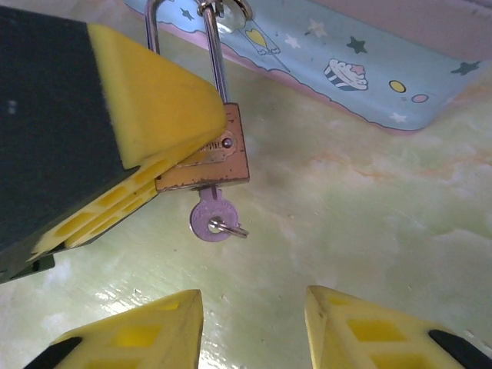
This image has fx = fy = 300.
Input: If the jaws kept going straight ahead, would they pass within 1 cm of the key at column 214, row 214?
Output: nope
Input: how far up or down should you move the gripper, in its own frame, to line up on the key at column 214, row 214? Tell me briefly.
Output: The gripper should go 21 mm up.
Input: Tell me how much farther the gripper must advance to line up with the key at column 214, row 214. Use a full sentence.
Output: Along the gripper's pointing direction, the key at column 214, row 214 lies ahead of the fingertips by 18 mm.
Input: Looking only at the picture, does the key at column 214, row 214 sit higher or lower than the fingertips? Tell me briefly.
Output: In the picture, the key at column 214, row 214 appears higher than the fingertips.
